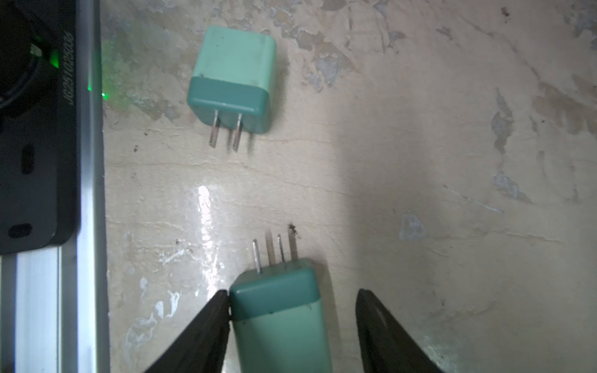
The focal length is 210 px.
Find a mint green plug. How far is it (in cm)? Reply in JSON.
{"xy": [276, 311], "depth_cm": 9.2}
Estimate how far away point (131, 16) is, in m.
0.142
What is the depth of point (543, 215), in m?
0.135
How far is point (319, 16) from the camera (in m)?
0.149
